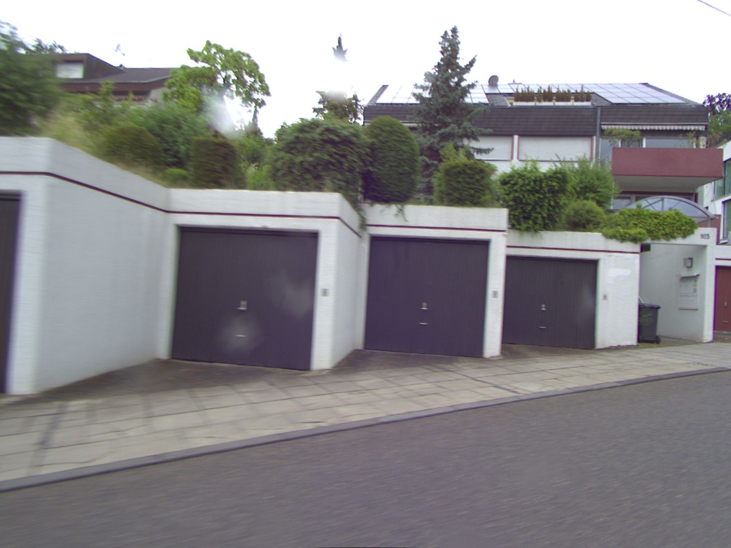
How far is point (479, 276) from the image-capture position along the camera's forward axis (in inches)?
354

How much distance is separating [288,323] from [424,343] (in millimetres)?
3136

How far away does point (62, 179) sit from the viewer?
546 centimetres

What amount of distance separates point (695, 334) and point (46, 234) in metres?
14.3

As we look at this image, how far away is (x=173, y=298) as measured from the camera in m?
7.47

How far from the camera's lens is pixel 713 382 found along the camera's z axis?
6.53 m

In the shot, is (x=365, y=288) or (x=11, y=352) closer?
(x=11, y=352)

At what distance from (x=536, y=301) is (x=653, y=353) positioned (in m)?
2.89

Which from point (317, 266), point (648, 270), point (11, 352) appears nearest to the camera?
point (11, 352)

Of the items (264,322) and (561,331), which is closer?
(264,322)

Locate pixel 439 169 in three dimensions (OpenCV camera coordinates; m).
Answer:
(1.56, -2.11, 9.47)

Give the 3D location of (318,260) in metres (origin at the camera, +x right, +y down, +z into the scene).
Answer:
(-0.74, -0.21, 7.03)

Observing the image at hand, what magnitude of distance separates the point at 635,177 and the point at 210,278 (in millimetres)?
19716

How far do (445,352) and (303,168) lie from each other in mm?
4436

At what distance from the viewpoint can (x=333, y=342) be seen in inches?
290

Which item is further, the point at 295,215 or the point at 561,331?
the point at 561,331

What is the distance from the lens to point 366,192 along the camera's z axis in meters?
9.81

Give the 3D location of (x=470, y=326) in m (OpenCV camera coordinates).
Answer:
(2.09, 1.01, 8.94)

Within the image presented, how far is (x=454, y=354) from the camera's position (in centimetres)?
876

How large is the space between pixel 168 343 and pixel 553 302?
28.8 ft

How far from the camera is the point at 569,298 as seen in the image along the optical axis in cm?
1114

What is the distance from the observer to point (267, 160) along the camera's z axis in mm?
8855

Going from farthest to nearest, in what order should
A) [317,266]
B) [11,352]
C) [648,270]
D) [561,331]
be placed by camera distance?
[648,270] > [561,331] > [317,266] > [11,352]
